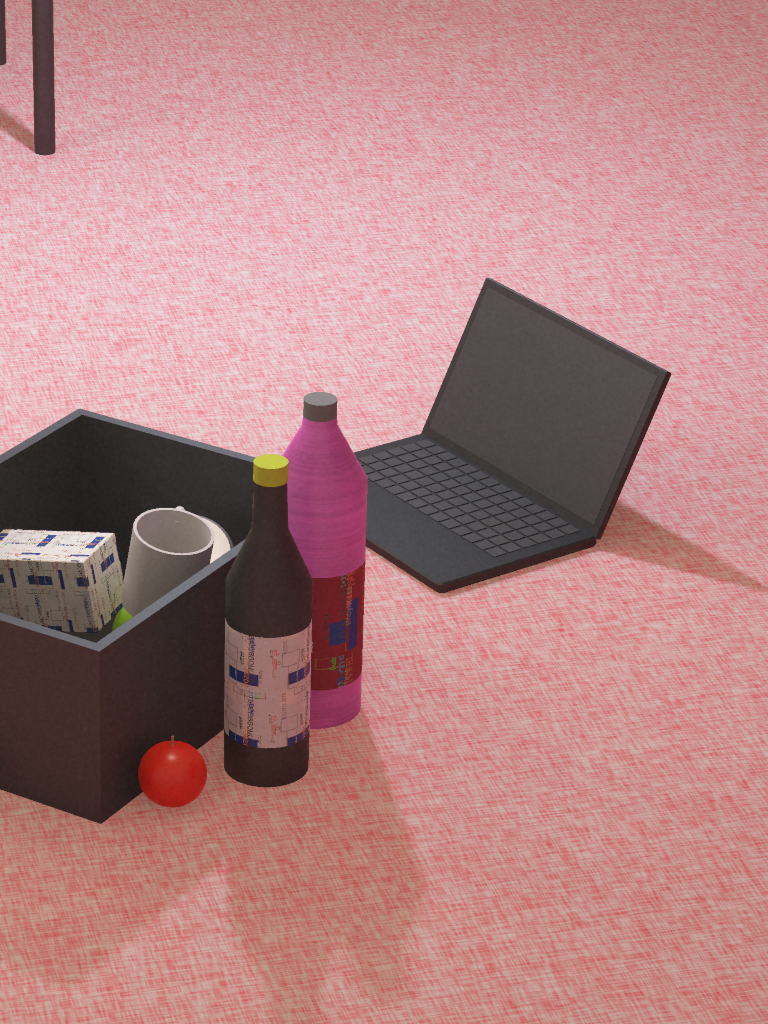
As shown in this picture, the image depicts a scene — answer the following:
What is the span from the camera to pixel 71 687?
9.216ft

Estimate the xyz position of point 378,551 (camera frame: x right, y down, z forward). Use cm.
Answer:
(-0.6, 4.0, 332.9)

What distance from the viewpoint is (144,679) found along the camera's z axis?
285.6 centimetres

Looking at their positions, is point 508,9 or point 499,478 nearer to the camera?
point 499,478

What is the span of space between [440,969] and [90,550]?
59.1cm

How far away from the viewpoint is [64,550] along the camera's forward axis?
3045 millimetres

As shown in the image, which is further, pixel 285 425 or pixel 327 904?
pixel 285 425

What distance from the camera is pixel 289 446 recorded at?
2932mm

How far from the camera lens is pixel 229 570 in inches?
112.98

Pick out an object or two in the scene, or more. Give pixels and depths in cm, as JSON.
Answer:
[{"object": "box", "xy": [60, 578], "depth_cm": 303.1}]

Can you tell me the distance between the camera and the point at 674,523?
341.8 centimetres

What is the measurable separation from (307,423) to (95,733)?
337mm

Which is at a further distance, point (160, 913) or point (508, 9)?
point (508, 9)

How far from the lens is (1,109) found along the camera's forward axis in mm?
4520

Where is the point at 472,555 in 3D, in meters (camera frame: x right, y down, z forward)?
(0.089, 0.044, 3.311)

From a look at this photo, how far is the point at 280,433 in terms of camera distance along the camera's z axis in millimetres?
3590

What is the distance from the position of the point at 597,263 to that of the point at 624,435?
0.75 meters

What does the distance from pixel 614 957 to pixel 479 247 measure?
1580 mm
